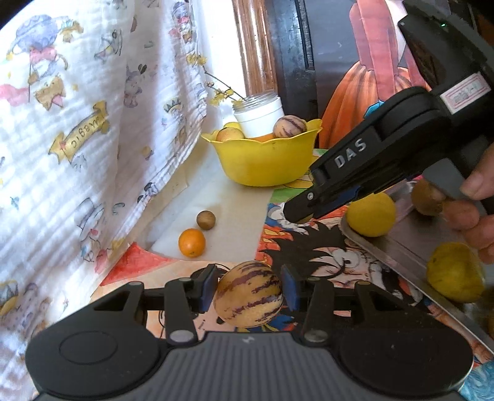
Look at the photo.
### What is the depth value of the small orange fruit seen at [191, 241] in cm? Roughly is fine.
26cm

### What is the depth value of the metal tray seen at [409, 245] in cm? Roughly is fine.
22cm

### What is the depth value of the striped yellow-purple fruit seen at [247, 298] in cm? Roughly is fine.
13cm

